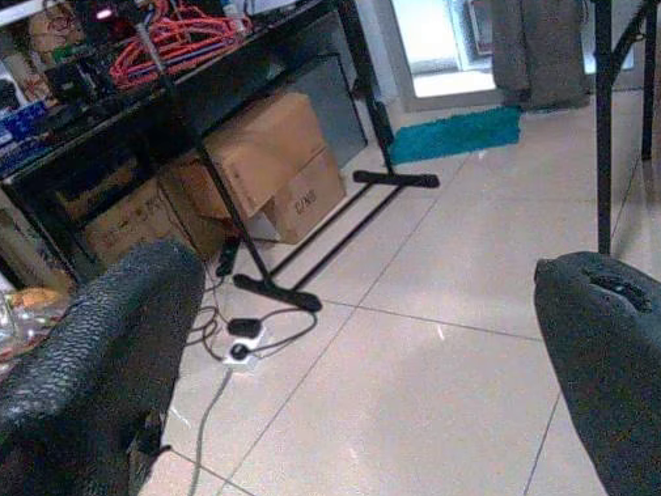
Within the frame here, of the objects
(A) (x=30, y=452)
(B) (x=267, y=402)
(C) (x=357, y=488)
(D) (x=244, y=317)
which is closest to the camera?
(A) (x=30, y=452)

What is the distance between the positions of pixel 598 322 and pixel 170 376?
0.222ft

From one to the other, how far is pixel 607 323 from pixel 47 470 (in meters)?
0.082

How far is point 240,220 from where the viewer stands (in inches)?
58.84

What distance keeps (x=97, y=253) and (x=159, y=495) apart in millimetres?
725

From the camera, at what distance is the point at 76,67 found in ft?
4.674

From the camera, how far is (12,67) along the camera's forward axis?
64.53 inches

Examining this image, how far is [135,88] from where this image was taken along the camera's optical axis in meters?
1.374

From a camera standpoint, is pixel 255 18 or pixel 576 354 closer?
pixel 576 354

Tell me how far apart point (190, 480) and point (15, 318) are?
20.83 inches

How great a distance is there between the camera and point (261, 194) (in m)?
1.669

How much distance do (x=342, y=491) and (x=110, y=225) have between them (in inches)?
40.43

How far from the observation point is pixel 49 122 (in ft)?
4.405

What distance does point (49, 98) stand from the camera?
5.228ft

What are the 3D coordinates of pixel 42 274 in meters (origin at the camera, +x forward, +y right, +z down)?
(1.376, -0.753, 0.068)

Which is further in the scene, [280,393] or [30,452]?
[280,393]

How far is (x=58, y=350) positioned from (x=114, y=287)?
0.014m

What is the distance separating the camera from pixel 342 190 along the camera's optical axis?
197.1cm

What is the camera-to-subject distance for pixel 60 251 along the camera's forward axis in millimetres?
1197

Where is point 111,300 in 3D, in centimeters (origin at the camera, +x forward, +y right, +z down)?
(7.4, -3.1, 0.7)

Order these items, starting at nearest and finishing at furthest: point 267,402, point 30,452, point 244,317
point 30,452, point 267,402, point 244,317

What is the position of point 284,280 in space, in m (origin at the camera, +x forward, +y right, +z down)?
(1.683, -0.144, 0.103)
